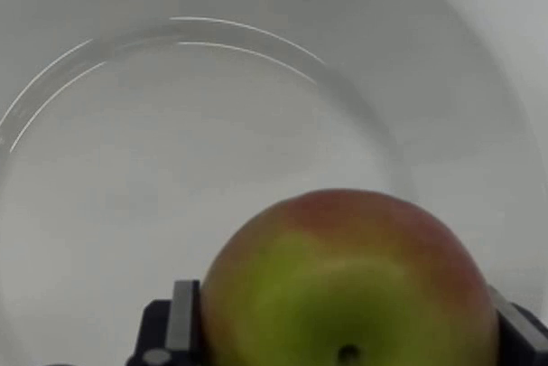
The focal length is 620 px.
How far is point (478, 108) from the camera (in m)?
0.208
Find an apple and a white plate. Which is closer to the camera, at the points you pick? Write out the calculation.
Apple: pixel (351, 319), depth ≈ 13.1 cm
White plate: pixel (161, 176), depth ≈ 24.1 cm
Depths: 13.1 < 24.1
Answer: apple
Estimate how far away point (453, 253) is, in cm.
13.9
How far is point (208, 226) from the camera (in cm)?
24.1
